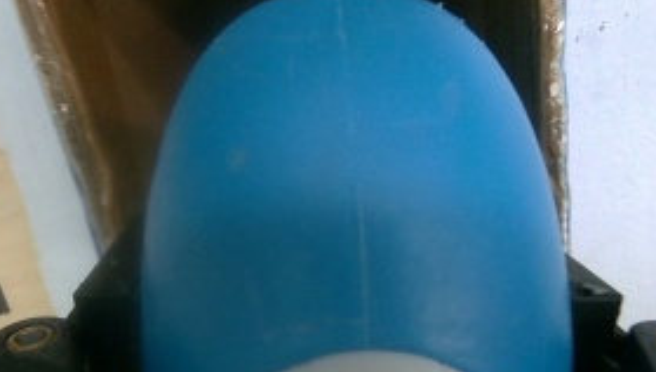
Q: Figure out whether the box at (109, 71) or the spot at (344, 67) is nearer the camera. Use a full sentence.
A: Of the box at (109, 71) and the spot at (344, 67), the one nearer the lens is the spot at (344, 67).
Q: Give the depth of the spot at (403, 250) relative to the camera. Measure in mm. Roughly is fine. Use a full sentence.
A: From where the picture was taken, the spot at (403, 250) is about 63 millimeters away.
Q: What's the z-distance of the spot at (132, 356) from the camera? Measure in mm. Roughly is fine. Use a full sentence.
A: Looking through the camera, the spot at (132, 356) is about 73 millimeters away.
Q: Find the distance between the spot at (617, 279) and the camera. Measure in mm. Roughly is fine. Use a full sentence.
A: As far as I can tell, the spot at (617, 279) is 286 millimeters from the camera.
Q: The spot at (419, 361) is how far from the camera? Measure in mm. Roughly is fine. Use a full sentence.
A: The photo places the spot at (419, 361) at a depth of 60 millimeters.
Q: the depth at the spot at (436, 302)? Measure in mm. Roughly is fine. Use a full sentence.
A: In camera coordinates, the spot at (436, 302) has a depth of 63 millimeters.
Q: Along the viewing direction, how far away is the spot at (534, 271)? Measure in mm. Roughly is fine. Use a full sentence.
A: In this image, the depth of the spot at (534, 271) is roughly 70 millimeters.
